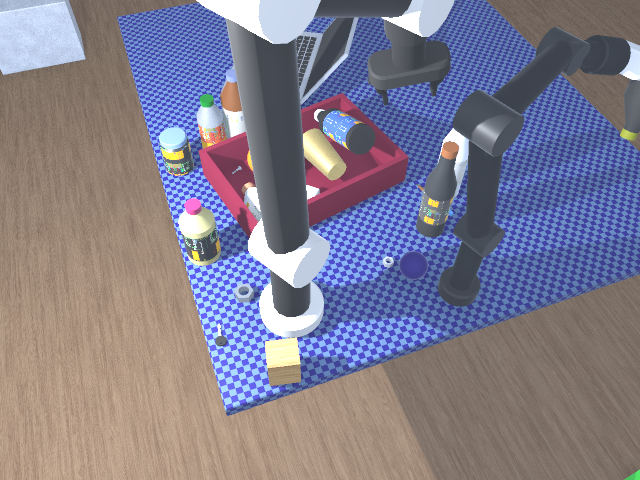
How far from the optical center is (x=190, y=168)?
4.273ft

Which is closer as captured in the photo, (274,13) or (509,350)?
(274,13)

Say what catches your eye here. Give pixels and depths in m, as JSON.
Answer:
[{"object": "nut", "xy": [244, 297], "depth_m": 1.090}]

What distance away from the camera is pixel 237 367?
1020 millimetres

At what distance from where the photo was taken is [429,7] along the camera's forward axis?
29.11 inches

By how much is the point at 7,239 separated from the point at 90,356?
61.8cm

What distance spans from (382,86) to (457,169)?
1.191 feet

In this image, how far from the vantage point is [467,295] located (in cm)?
107.8

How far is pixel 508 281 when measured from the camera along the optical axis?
1.14m

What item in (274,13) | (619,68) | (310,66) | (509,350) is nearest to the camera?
(274,13)

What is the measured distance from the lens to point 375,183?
1246 millimetres

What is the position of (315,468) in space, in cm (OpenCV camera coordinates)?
(-1.3, 63.8, 159.4)

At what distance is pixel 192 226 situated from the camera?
1.07 metres

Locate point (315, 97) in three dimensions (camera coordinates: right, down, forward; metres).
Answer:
(-0.012, -0.371, 1.485)

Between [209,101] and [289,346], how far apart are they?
582 millimetres

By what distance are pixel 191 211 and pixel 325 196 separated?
0.28 meters

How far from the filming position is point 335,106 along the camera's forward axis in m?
1.38

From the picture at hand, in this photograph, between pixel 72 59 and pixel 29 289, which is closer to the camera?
pixel 29 289
